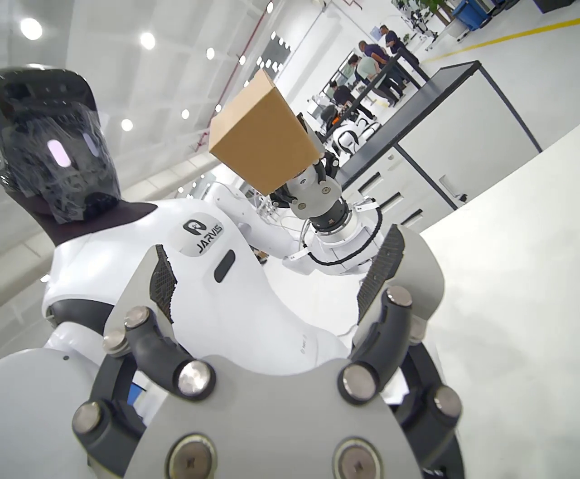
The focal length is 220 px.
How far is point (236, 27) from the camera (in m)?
4.99
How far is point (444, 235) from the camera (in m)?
0.64
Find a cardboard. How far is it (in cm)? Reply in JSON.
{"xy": [256, 135], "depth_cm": 20.0}
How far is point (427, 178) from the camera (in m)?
0.94
